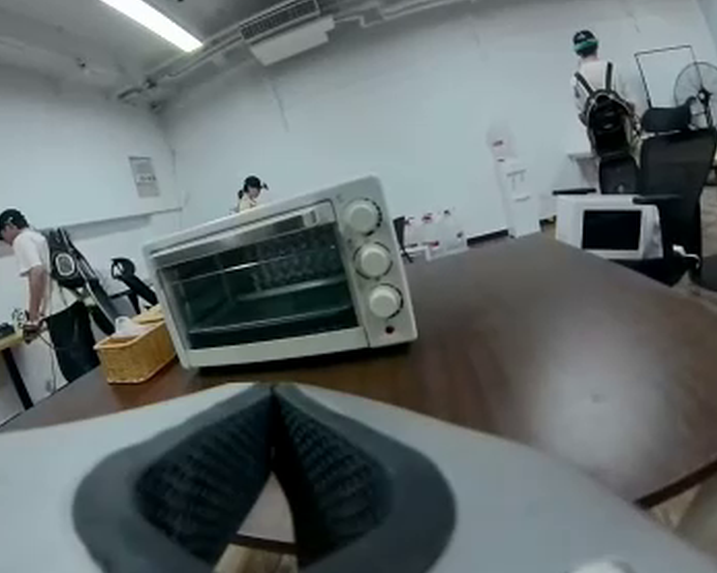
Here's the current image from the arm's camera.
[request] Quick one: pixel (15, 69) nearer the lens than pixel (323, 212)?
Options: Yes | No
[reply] No
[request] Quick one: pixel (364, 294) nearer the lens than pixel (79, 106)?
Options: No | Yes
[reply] Yes
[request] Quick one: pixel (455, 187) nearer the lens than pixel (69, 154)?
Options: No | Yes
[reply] No
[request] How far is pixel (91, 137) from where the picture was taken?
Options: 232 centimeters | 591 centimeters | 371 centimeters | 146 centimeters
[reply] 232 centimeters
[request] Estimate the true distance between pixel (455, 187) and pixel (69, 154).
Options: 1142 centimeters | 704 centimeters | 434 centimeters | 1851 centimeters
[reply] 434 centimeters
